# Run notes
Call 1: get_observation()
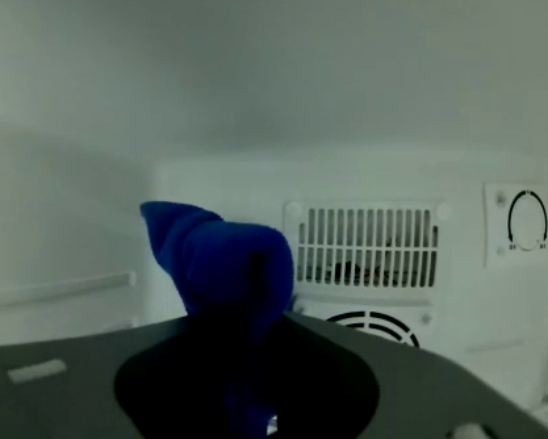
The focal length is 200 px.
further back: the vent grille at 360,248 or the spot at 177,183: the spot at 177,183
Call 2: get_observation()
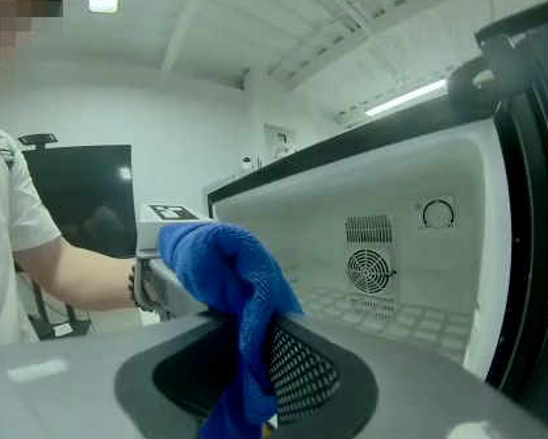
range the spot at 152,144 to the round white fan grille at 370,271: 1.846 m
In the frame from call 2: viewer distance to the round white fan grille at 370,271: 0.337 m
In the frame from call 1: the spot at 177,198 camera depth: 0.148 m
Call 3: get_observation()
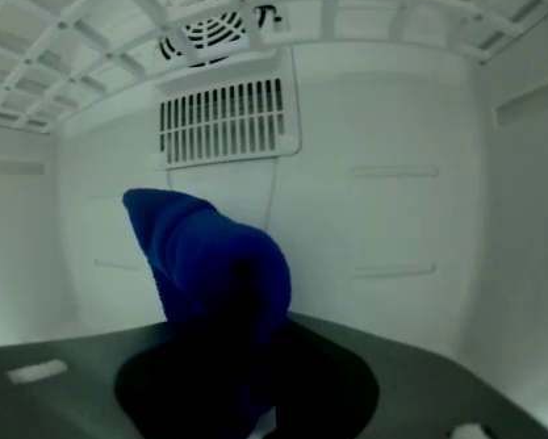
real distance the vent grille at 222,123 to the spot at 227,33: 0.061 m
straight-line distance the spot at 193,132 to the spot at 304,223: 0.094 m
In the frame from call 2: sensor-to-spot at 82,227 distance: 0.863 m
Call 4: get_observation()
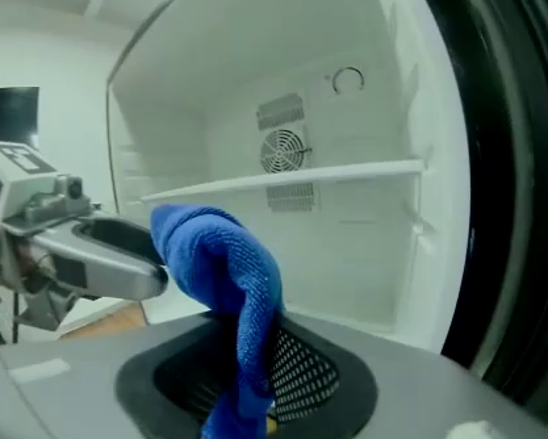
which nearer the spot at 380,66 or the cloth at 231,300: the cloth at 231,300
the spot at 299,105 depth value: 0.300 m
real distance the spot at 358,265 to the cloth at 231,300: 0.267 m
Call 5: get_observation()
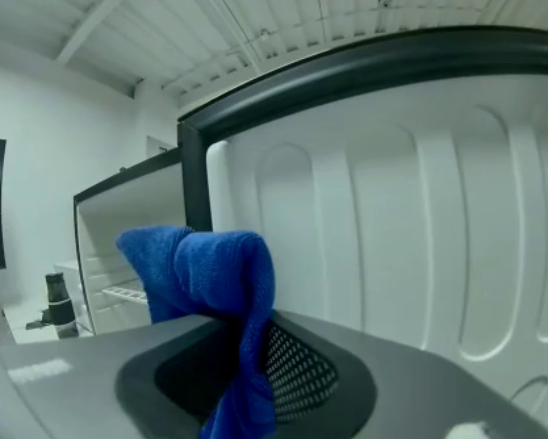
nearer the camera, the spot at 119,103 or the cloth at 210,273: the cloth at 210,273
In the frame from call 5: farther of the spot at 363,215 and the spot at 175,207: the spot at 175,207
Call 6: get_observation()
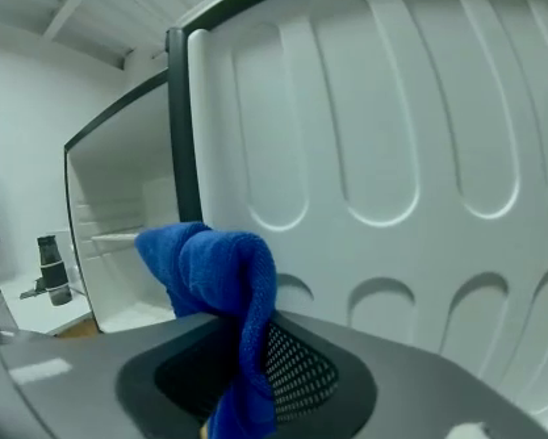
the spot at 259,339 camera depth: 0.094 m
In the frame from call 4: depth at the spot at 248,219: 0.403 m
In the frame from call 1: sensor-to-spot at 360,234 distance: 0.117 m
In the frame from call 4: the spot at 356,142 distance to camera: 0.269 m
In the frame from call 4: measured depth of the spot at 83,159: 1.045 m
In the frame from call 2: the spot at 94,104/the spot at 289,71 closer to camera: the spot at 94,104
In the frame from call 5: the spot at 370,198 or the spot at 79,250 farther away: the spot at 79,250
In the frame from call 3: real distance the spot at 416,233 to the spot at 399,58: 0.111 m
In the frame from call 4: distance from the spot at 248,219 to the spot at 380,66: 0.344 m
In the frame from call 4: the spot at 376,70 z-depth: 0.226 m
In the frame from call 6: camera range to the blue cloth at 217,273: 0.088 m
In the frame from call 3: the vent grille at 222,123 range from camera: 0.118 m
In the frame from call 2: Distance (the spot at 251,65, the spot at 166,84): 1.023 m
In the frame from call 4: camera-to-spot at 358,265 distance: 0.306 m
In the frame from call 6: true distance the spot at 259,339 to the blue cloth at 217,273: 0.042 m
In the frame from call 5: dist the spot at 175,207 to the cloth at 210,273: 0.452 m
